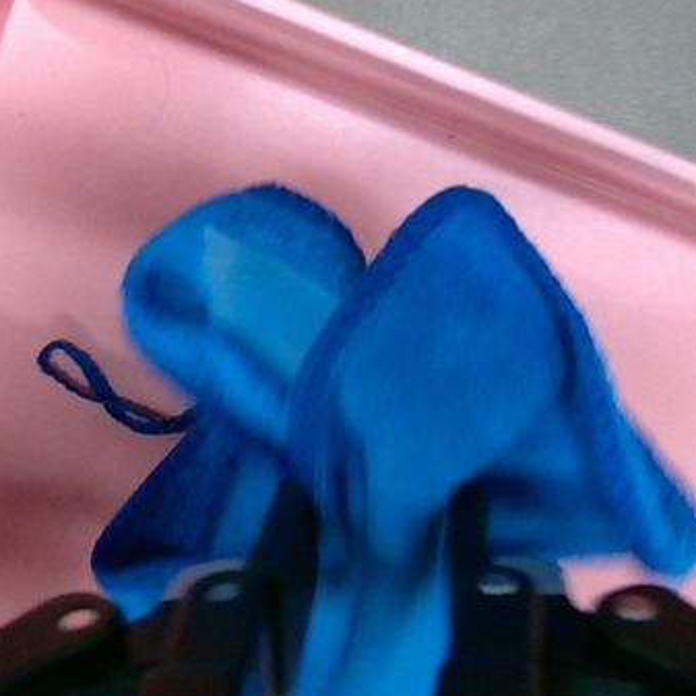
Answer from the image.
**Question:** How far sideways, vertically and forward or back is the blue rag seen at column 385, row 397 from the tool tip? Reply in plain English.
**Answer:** Roughly 0.2 cm right, 3.0 cm up and 0.9 cm back.

